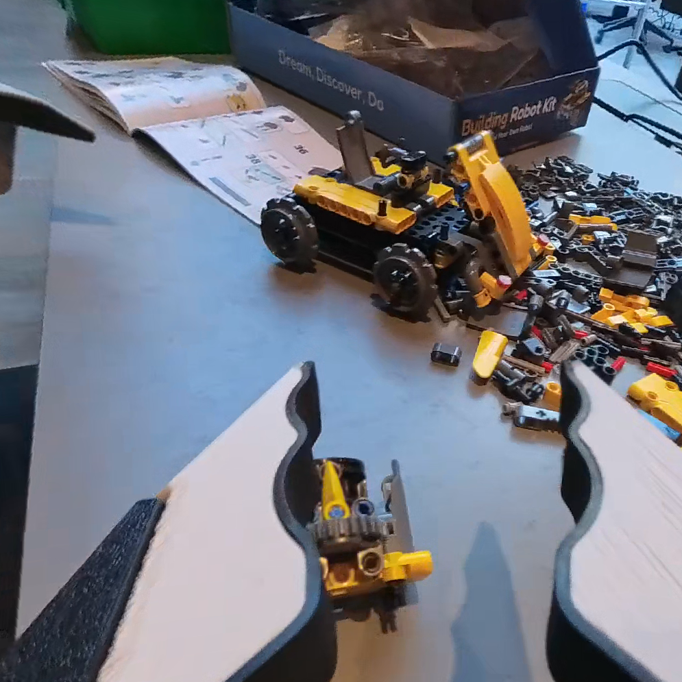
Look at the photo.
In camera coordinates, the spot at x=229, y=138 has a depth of 49.3 centimetres.
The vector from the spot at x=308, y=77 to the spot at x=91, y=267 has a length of 33.9 centimetres.
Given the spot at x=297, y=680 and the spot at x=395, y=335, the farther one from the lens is the spot at x=395, y=335.
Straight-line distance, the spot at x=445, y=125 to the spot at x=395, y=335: 24.9 centimetres.
